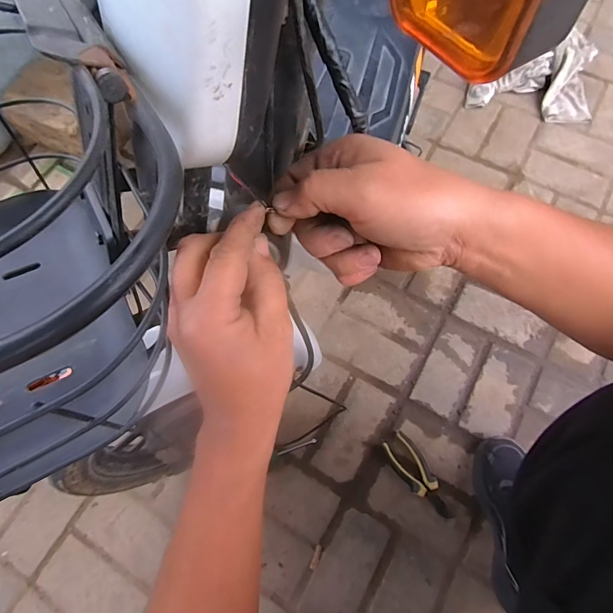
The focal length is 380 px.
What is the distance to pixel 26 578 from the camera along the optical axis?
2.109 feet

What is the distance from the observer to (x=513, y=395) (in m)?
0.711

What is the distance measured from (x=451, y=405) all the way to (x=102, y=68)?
718mm

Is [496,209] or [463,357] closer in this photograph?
[496,209]

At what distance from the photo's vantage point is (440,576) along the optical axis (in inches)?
24.22

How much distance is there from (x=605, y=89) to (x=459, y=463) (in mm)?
974

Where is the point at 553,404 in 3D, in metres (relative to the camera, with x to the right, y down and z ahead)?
(0.460, 0.182, 0.707)

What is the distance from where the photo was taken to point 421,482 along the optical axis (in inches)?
26.02

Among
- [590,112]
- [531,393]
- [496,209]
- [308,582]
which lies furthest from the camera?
[590,112]

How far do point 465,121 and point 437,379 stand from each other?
645 millimetres

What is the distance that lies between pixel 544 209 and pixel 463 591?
654mm

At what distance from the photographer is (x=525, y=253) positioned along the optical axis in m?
0.226

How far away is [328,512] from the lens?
2.164 feet

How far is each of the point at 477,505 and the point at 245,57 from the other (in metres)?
0.738

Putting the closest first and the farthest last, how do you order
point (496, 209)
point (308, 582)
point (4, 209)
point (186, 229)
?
point (496, 209)
point (186, 229)
point (4, 209)
point (308, 582)

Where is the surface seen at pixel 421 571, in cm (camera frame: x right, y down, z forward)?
(18.9, 43.6, 61.9)

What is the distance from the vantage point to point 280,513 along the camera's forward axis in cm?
65.8

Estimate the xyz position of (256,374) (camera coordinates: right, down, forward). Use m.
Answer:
(-0.028, 0.038, 0.211)

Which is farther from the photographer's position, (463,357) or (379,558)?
(463,357)

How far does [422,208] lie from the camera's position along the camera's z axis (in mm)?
198

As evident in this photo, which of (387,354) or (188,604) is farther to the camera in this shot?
(387,354)

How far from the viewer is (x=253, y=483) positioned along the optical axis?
23.0 cm

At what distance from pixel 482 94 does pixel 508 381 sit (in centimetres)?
70.7
